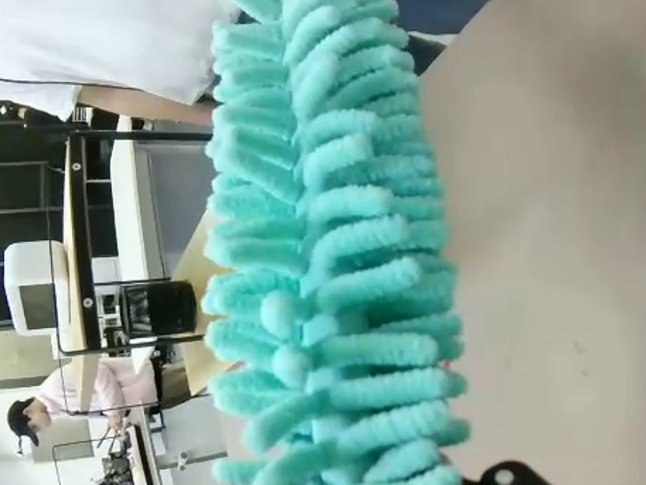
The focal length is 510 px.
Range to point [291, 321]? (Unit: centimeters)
About 10 cm from the camera.
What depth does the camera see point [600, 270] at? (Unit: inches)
Around 14 in.
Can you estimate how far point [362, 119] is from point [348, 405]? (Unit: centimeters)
Approximately 6 cm.
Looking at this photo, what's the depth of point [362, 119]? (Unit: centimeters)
11 cm or so.
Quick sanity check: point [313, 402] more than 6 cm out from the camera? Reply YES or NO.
YES
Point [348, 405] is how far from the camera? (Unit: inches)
I'd estimate 4 in.
